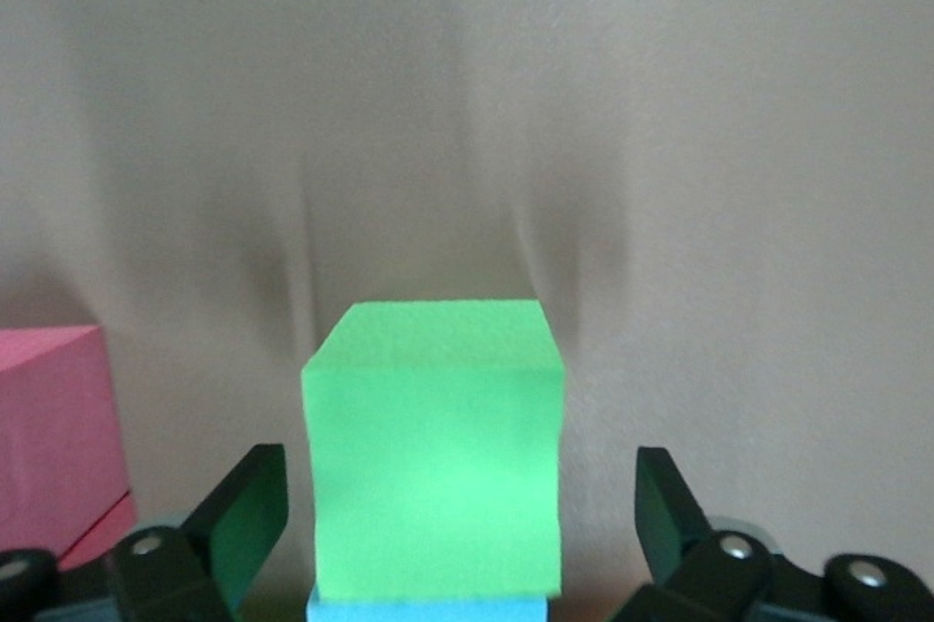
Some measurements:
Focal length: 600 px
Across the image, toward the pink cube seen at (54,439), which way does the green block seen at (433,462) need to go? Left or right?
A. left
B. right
A
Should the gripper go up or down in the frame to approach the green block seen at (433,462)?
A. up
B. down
A
